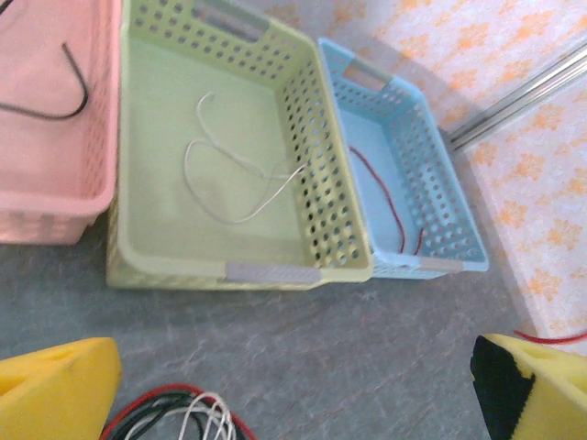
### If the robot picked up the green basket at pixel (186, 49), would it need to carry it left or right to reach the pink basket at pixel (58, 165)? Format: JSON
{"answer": "left"}

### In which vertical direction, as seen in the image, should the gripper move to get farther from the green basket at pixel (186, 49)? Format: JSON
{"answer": "down"}

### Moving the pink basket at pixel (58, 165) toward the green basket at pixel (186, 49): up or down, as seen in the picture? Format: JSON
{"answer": "up"}

